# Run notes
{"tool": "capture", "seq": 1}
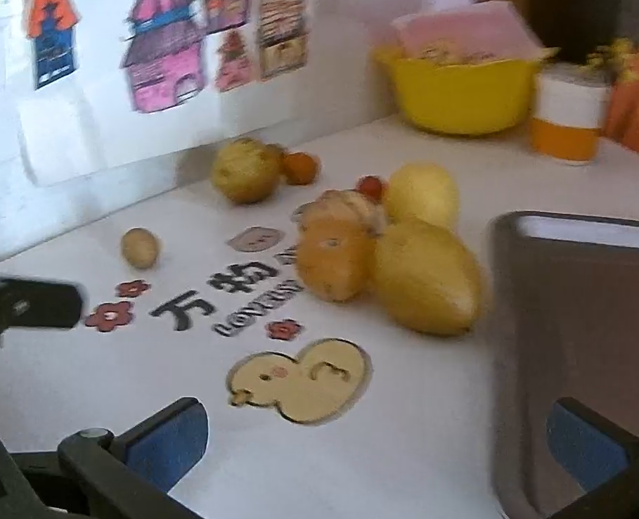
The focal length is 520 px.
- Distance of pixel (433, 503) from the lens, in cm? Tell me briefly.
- Approximately 18.3 cm.
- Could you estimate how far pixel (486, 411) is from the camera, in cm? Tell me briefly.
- 22.6 cm from the camera.
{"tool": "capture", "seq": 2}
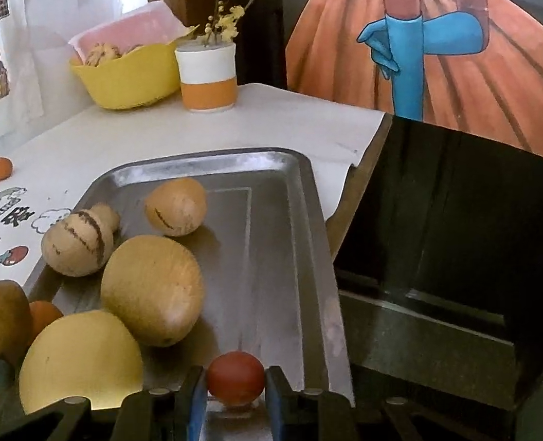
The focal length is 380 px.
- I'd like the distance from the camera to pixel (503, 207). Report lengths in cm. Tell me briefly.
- Somewhere near 77.0 cm.
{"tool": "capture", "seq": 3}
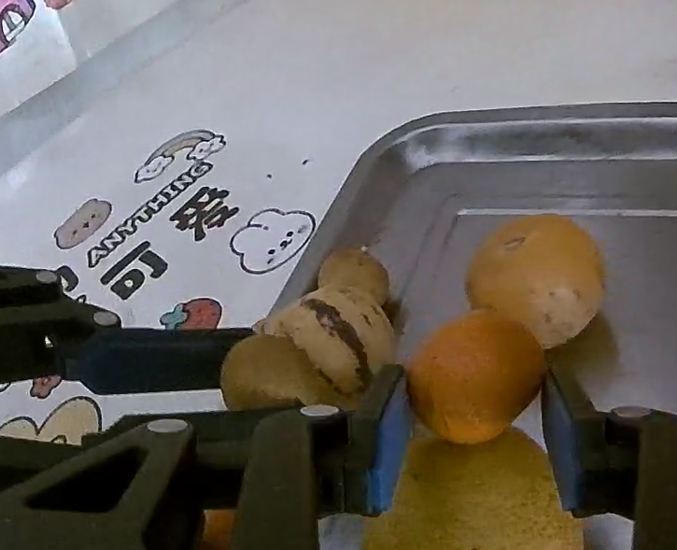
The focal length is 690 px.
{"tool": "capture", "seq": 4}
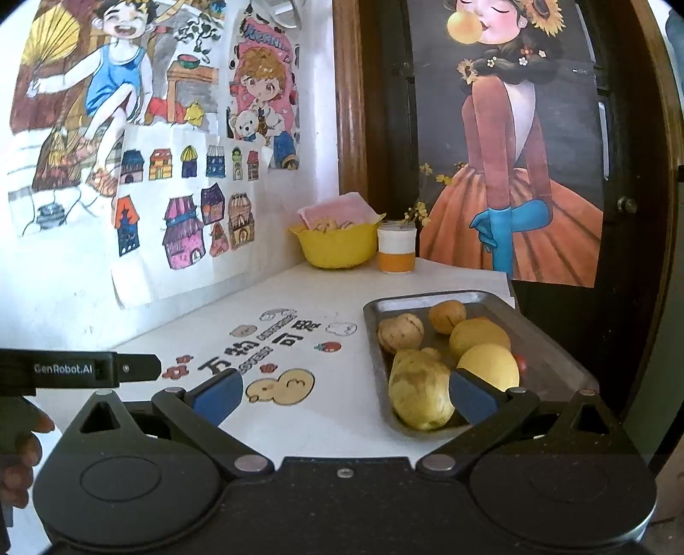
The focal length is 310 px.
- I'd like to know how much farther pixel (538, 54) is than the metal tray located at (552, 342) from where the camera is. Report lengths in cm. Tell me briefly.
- By about 33.3 cm.
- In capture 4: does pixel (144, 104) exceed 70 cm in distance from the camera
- no
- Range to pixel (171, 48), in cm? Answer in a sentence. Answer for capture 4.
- It's 33.8 cm away.
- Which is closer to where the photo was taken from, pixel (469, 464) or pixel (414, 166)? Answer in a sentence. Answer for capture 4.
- Pixel (469, 464) is closer to the camera.
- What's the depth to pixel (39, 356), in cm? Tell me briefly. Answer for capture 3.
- Somewhere near 18.5 cm.
